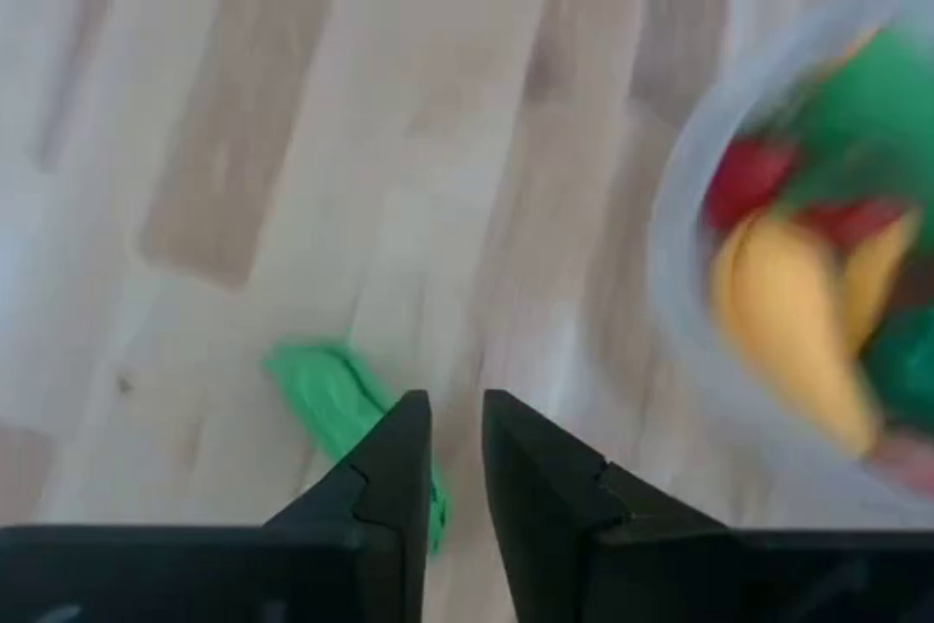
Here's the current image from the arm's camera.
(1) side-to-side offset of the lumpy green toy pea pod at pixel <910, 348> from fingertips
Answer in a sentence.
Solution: Centering the tool tip on the lumpy green toy pea pod at pixel <910, 348> calls for a sideways translation of 15.5 centimeters to the right.
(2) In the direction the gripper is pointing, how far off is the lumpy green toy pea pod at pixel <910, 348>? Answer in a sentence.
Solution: The forward distance from the fingertips along the tool axis to the lumpy green toy pea pod at pixel <910, 348> is 7.1 centimeters.
